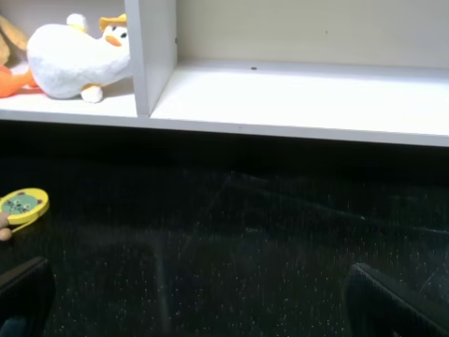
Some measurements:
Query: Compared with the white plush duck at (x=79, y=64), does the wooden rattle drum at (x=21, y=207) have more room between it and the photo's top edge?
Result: yes
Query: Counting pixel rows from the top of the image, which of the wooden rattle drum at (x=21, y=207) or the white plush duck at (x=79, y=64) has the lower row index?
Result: the white plush duck
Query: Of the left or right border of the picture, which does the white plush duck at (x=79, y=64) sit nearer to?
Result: left
